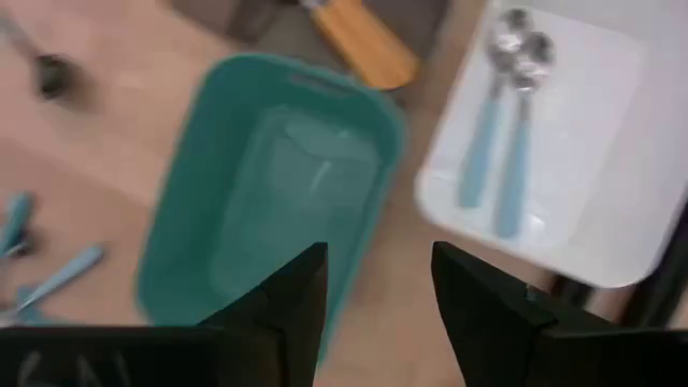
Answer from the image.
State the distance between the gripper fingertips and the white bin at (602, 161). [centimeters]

24.8 cm.

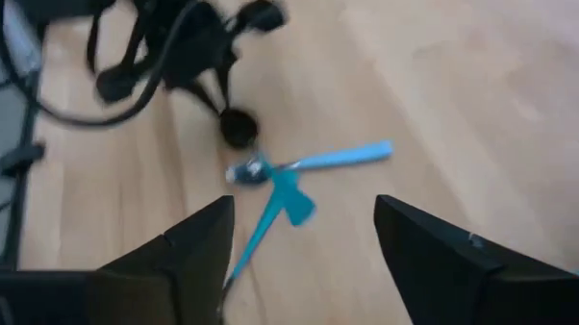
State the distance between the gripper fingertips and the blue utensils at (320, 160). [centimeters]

19.6 cm.

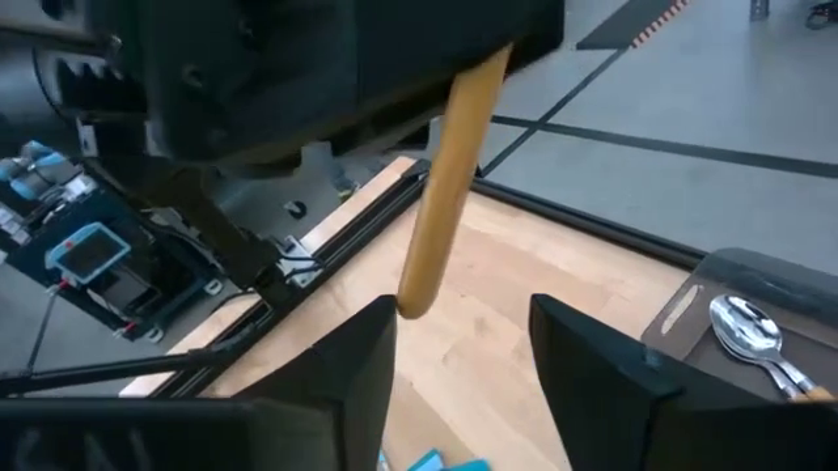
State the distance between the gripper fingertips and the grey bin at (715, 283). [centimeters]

38.7 cm.

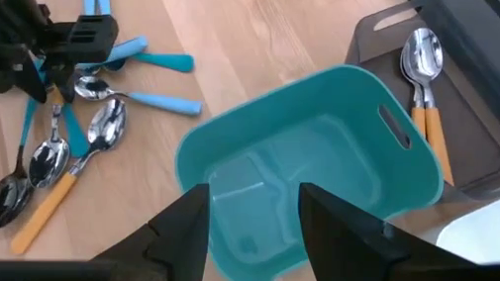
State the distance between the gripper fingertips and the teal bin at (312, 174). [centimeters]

25.0 cm.

